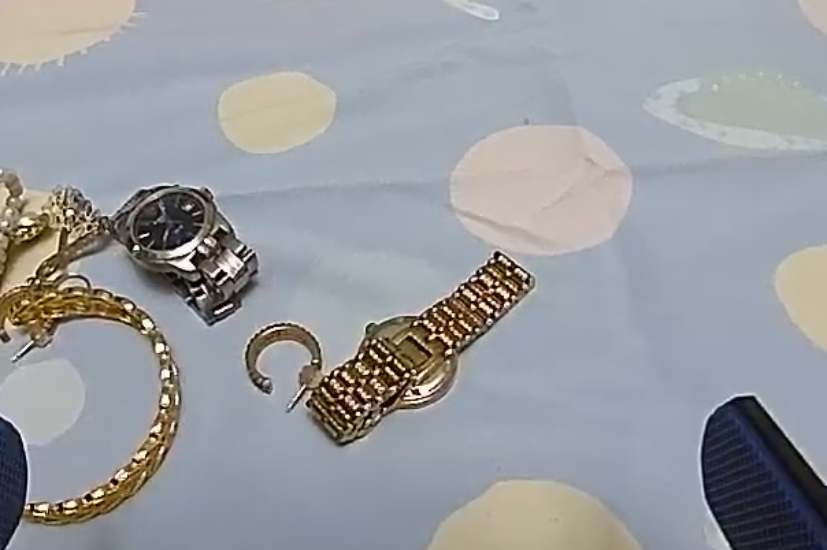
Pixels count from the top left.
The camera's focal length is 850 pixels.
Shove the silver watch near <169, 230> toward the gold watch near <405, 360>: does it go right or left in this picture?
right

In the camera image, which one lacks the other on its left side: the silver watch near <169, 230> or the gold watch near <405, 360>?
the silver watch

